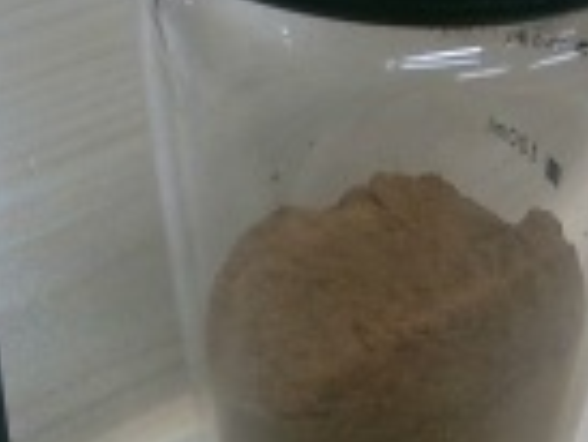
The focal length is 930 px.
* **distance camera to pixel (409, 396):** 4.2 inches.
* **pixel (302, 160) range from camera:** 3.6 inches.
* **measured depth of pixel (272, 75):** 3.5 inches.
